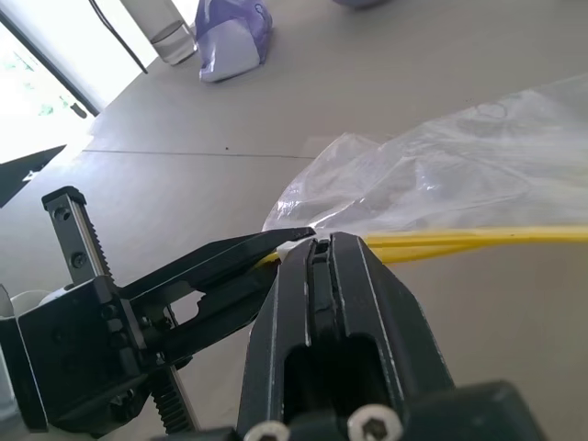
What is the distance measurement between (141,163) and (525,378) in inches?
16.23

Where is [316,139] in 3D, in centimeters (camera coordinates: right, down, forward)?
(2.4, -7.3, 32.4)

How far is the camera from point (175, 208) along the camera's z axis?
330mm

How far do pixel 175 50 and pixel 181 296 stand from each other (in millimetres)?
599

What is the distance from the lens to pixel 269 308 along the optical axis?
7.1cm

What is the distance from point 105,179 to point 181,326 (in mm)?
382

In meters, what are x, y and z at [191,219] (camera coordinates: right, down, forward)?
(-0.084, -0.002, 0.310)

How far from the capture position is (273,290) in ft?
0.25

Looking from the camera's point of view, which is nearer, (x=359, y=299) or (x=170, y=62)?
(x=359, y=299)

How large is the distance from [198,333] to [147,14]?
607 millimetres

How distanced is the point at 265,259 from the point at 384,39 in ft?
1.11

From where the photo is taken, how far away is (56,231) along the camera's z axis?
0.465ft

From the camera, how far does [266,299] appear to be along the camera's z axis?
2.89 inches

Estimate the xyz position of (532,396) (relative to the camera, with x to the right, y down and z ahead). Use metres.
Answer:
(0.102, 0.074, 0.151)

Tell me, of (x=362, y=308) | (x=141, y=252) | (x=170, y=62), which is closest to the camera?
(x=362, y=308)

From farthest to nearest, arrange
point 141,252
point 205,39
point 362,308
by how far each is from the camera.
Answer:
point 205,39 → point 141,252 → point 362,308

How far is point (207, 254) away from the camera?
136mm

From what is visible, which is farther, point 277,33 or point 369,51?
point 277,33

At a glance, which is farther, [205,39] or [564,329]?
[205,39]

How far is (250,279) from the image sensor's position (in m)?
0.13

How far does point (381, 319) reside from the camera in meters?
0.06

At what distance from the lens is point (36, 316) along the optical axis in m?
0.12

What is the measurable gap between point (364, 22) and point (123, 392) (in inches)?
17.57
